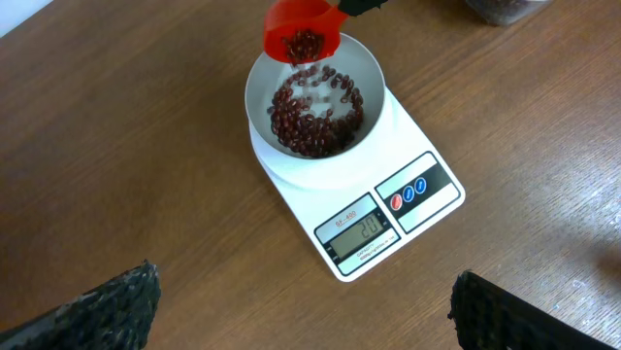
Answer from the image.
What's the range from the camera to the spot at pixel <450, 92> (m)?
Around 0.345 m
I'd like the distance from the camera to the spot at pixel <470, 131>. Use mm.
Around 335 mm
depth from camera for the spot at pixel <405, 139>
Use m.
Around 0.317 m
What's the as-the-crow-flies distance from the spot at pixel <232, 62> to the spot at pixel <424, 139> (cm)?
Around 23.9 cm
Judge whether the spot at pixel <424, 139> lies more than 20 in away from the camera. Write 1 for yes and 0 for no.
0
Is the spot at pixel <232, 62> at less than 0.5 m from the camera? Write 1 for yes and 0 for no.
1
